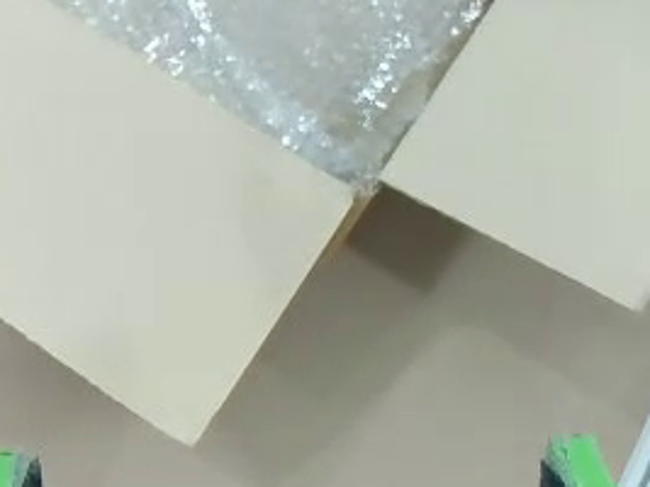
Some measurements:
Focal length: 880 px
**Which is further off, pixel (376, 35) or pixel (66, 149)?**
Pixel (376, 35), by depth.

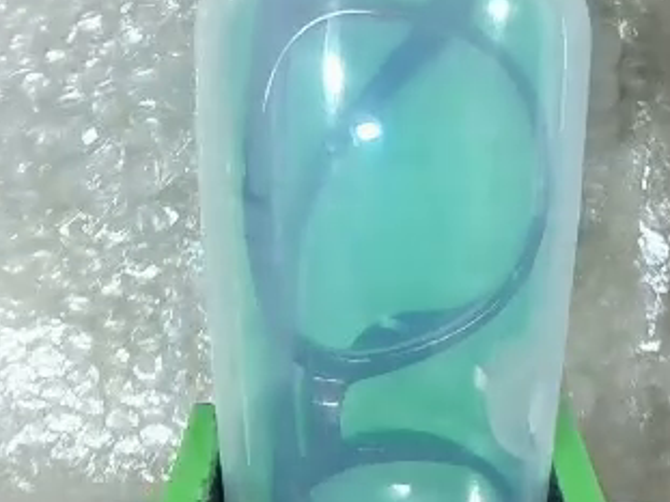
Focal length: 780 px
**Which is further off, pixel (651, 384) or pixel (492, 388)?**
Pixel (651, 384), by depth.

